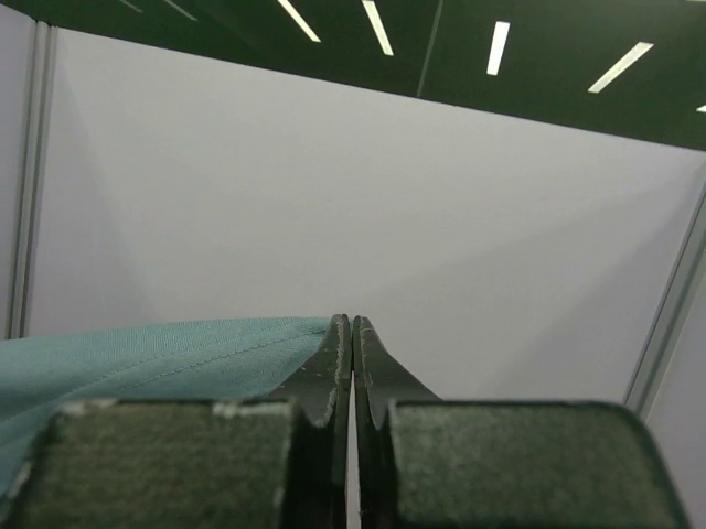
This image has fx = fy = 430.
What's the depth of pixel (565, 107) in this frame? No need to be exact.
~367 cm
Which has more distance from the camera: pixel (242, 251) or pixel (581, 432)?
pixel (242, 251)
From the camera's point of view, is pixel (507, 381) more than 100 cm away?
no
Depth estimate for pixel (463, 38), please. No need to be exact.
~325 cm
